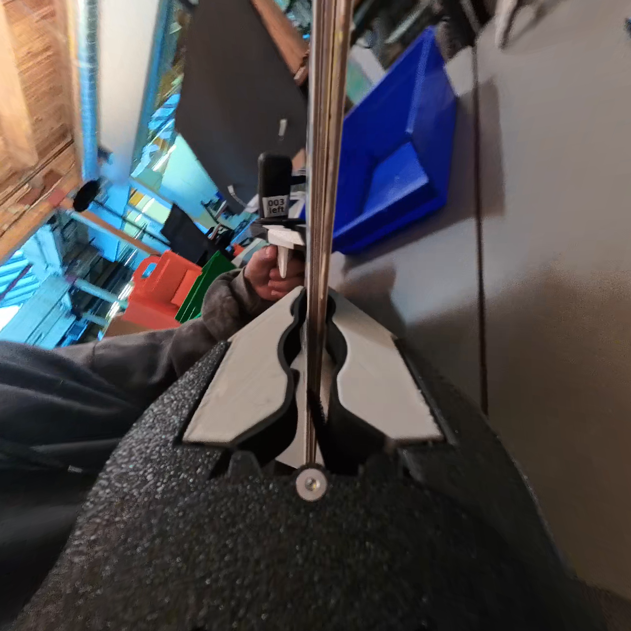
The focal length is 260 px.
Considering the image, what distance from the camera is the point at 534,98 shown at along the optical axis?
306 mm

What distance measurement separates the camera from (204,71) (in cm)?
55.2

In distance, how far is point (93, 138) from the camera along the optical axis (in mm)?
3964

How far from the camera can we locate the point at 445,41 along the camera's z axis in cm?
243.5

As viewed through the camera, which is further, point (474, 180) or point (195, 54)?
point (195, 54)

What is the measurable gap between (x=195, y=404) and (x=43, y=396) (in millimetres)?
408

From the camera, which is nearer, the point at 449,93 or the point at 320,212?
the point at 320,212

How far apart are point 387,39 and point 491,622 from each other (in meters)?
3.795

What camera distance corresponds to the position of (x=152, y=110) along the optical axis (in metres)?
4.410

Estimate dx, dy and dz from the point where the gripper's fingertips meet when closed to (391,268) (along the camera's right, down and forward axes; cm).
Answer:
(10.2, -4.8, 20.0)

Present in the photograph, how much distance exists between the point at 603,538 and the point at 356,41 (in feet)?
6.473

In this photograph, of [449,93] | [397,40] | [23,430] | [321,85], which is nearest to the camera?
[321,85]

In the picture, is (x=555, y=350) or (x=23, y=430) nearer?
(x=555, y=350)

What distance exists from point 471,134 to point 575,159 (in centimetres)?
17.1

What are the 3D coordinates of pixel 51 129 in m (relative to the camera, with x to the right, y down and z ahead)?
(-4.377, -3.079, 4.394)

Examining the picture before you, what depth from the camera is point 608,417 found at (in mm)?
147

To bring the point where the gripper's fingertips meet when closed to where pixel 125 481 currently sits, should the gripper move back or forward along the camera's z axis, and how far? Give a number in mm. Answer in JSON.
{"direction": "back", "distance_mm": 97}

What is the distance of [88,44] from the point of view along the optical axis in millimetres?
2891

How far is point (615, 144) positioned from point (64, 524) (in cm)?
60.4

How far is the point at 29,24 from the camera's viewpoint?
3.018 meters

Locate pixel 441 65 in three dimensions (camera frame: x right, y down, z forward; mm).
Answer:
(191, -379, 400)

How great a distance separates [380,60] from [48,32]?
413.0cm

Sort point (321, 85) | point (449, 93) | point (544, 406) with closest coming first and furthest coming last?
point (321, 85)
point (544, 406)
point (449, 93)

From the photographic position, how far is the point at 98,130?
4.659 meters

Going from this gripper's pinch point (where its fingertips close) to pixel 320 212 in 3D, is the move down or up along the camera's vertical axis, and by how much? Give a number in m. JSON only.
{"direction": "up", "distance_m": 0.019}

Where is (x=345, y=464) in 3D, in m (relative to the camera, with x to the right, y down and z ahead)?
(0.028, 0.137, 0.244)

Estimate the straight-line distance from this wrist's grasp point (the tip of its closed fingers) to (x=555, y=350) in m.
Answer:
0.170
